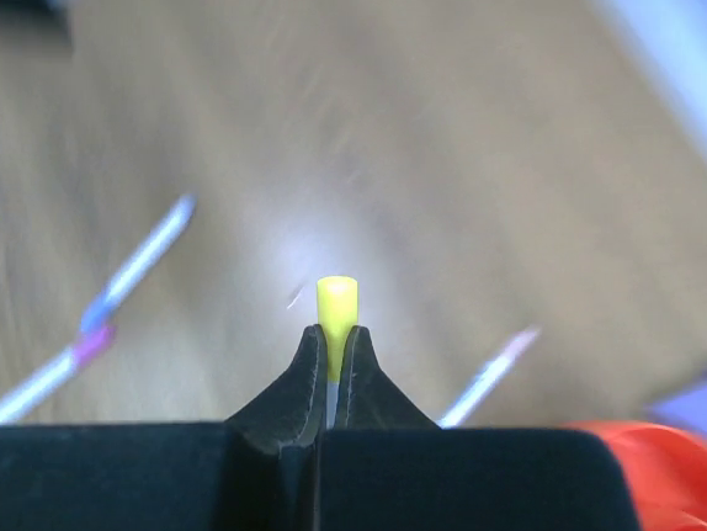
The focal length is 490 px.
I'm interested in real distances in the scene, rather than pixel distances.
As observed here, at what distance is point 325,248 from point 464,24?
0.955 feet

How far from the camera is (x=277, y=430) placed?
7.5cm

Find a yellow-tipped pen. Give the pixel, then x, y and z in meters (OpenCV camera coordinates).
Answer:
[336, 306], at (-0.005, 0.012, 0.138)

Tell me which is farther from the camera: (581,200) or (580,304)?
(581,200)

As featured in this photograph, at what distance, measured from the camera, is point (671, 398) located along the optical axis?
0.363 m

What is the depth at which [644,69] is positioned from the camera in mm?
496

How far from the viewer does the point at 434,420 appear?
37.3cm

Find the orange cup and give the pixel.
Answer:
[659, 500]

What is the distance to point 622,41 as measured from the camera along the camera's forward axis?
1.666 ft

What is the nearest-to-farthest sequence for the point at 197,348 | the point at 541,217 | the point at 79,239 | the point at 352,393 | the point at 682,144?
the point at 352,393 → the point at 197,348 → the point at 79,239 → the point at 541,217 → the point at 682,144

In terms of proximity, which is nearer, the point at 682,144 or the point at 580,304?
the point at 580,304

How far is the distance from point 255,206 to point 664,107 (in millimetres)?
420

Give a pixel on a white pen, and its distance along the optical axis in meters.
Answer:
(489,375), 0.385 meters

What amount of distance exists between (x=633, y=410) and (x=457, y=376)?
0.147 metres

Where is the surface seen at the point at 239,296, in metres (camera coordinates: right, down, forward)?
(-0.094, 0.026, 0.399)

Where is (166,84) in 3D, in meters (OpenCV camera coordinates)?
(-0.178, -0.173, 0.464)

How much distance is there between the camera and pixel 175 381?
374 millimetres

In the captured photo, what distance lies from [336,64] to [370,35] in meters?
0.052

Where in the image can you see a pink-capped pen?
(40,376)

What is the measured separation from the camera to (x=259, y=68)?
0.476 meters

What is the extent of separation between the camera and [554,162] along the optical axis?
0.456m

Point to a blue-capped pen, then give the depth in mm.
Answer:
[142,263], 403 mm
